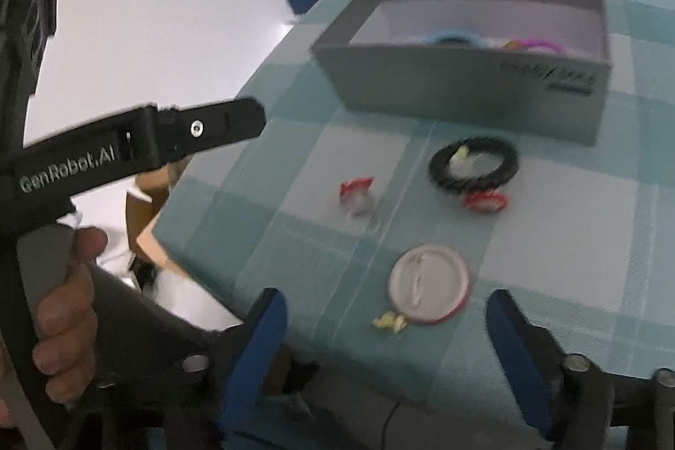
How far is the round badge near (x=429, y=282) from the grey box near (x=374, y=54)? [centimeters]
Close to 13.3 centimeters.
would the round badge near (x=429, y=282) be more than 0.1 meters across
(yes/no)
no
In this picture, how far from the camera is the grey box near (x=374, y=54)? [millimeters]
About 188 millimeters.
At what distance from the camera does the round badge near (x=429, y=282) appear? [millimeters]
Roughly 168 millimeters.
